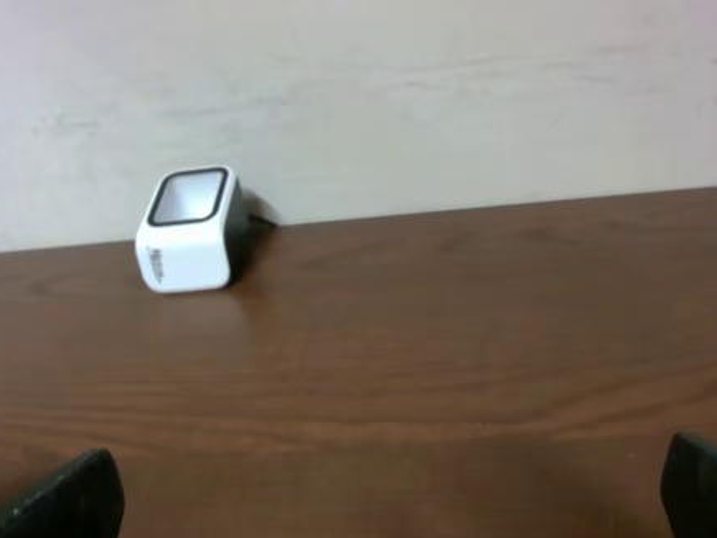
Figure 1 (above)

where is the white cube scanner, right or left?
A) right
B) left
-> B
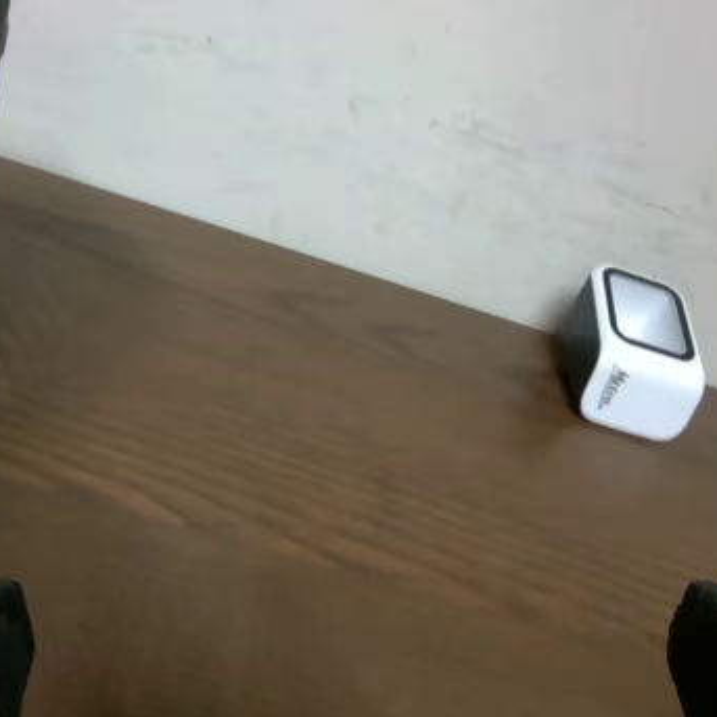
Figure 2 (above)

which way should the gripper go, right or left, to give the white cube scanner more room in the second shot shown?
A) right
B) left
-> B
